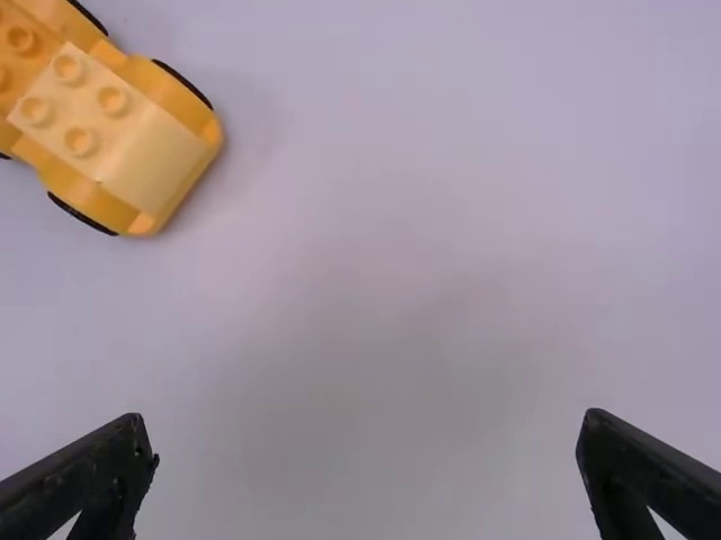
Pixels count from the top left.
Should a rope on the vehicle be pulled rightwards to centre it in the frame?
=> yes
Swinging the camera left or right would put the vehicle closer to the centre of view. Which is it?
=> left
